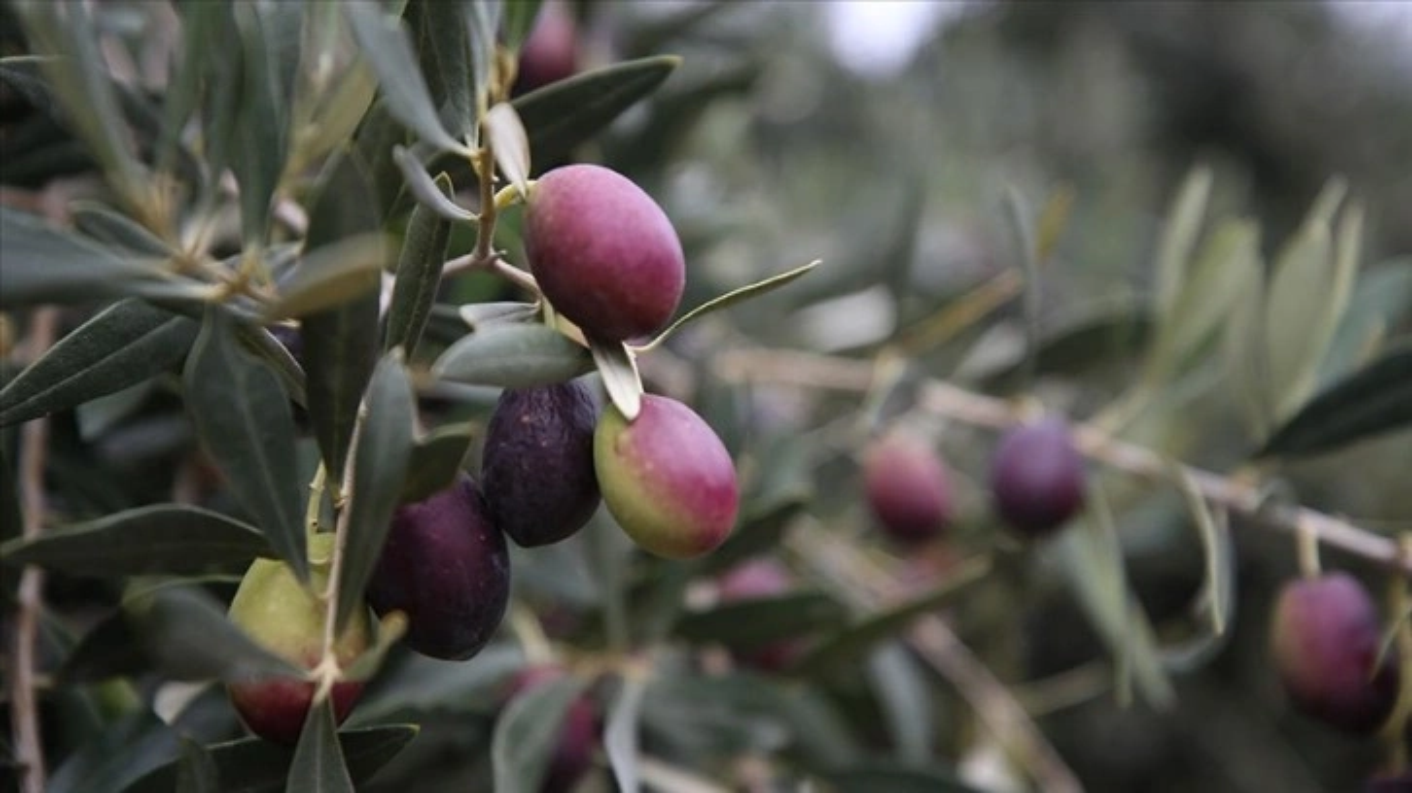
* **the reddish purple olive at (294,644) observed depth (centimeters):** 24.8
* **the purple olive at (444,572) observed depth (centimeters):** 25.1
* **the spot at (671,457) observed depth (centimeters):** 24.4
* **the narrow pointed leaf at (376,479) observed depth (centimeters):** 23.6
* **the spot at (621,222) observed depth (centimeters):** 24.3
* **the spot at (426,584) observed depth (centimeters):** 25.1
